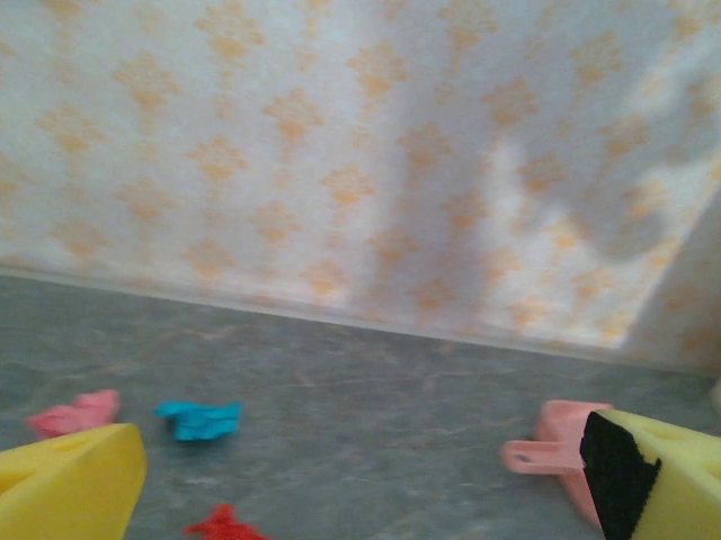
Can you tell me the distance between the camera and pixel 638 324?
64.1 cm

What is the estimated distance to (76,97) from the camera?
42.3cm

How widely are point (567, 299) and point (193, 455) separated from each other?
50.2 cm

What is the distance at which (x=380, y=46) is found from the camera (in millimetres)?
422

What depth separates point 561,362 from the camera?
1.939 feet

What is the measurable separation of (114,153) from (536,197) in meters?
0.469

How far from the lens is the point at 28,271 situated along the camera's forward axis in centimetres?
49.3

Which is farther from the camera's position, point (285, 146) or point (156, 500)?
point (285, 146)

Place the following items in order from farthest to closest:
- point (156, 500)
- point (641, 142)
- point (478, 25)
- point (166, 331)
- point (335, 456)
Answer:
point (641, 142) → point (166, 331) → point (478, 25) → point (335, 456) → point (156, 500)

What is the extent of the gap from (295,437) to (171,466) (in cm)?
10.4

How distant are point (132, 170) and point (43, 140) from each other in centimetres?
8.6

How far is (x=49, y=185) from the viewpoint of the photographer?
0.465 meters

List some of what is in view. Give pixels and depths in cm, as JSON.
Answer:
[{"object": "pink dustpan", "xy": [563, 433], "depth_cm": 44.0}, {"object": "red scrap", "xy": [223, 524], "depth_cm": 30.3}]

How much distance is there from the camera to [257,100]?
0.439 meters

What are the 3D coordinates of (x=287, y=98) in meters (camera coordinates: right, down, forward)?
(-0.067, -0.172, 0.440)

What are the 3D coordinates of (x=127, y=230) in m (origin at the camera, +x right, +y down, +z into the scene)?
(-0.257, -0.046, 0.499)

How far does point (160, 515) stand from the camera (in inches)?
12.31

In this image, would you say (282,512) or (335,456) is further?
(335,456)
